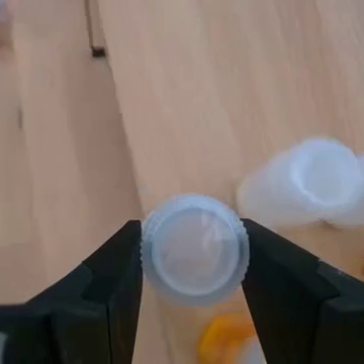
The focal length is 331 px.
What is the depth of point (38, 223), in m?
0.31
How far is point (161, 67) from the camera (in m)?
0.19
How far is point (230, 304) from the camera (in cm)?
16.8
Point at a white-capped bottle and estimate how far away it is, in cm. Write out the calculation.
Position in the image: (194, 249)
Edges: (195, 194), (195, 304)
Span in the image = 304 - 194 = 110 px
Physical span ≈ 3.1 cm
Depth = focal length × physical span / span in the image = 331 × 3.1 / 110 = 9.3 cm
